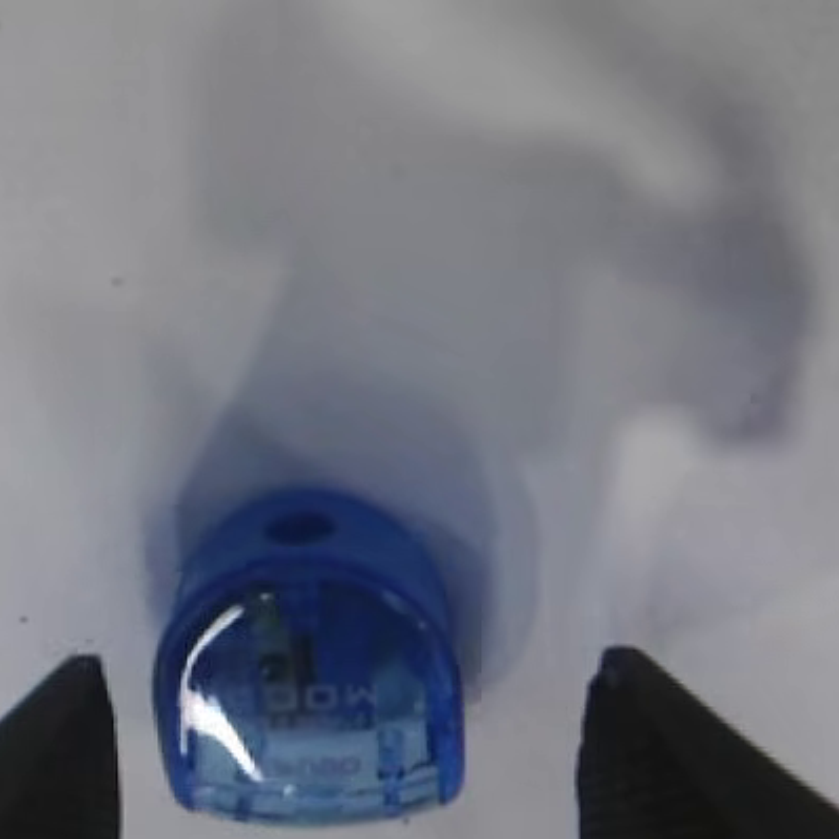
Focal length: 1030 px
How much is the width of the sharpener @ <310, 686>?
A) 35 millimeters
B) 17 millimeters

A)

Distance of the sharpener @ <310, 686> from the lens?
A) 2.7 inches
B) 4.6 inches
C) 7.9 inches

B)

